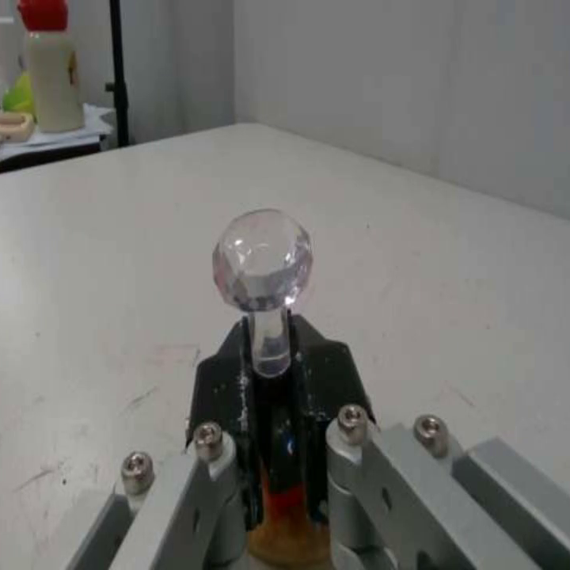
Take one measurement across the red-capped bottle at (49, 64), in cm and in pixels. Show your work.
True size ≈ 8.8 cm
Edges: (27, 68), (75, 60)
Size in the image = √((75 − 27)² + (68 − 60)²) = 49 px
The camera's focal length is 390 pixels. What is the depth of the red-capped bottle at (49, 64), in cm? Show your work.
Distance = focal length × true size ÷ size in the image = 390 × 8.8 ÷ 49 = 70.0 cm
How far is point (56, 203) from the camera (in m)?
0.360
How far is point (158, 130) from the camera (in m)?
0.894
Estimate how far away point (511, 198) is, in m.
0.351
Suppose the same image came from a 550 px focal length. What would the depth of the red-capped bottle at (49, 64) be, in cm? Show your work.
Distance = focal length × true size ÷ size in the image = 550 × 8.8 ÷ 49 = 98.8 cm
